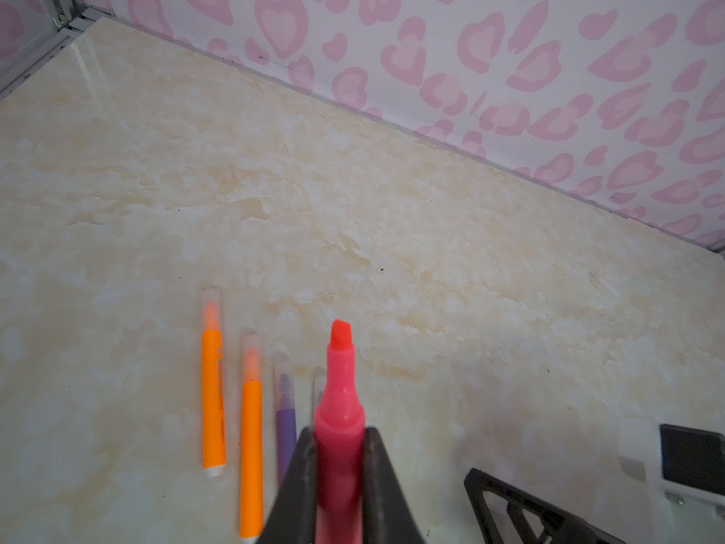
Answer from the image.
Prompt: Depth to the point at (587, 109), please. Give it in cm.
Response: 48.0 centimetres

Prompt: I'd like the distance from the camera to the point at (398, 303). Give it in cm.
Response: 33.3 centimetres

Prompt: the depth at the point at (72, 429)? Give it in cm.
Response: 19.3 centimetres

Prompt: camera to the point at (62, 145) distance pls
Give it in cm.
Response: 28.0 centimetres

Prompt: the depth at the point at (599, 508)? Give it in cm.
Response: 30.7 centimetres

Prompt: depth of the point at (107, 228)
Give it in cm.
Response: 26.1 centimetres

